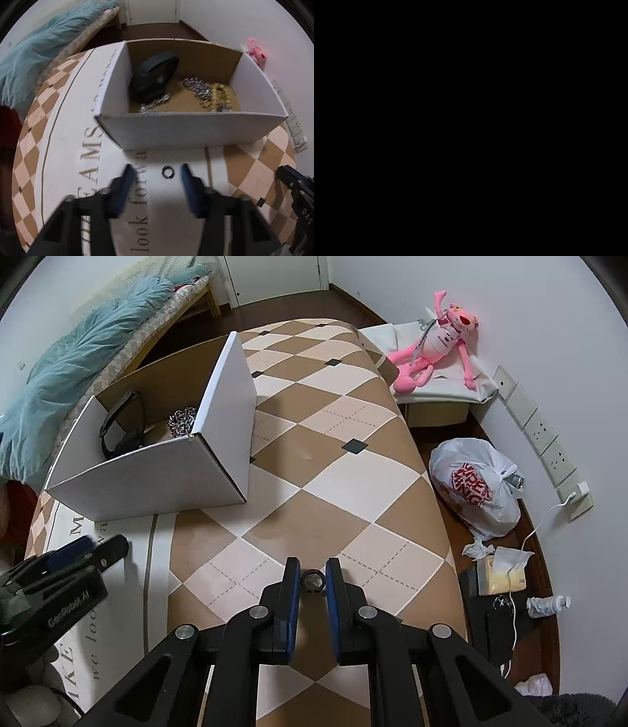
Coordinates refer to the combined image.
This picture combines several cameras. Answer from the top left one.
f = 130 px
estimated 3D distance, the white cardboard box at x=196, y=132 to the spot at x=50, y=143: 20 centimetres
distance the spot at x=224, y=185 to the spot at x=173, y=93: 14 centimetres
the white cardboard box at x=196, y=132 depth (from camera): 10 centimetres
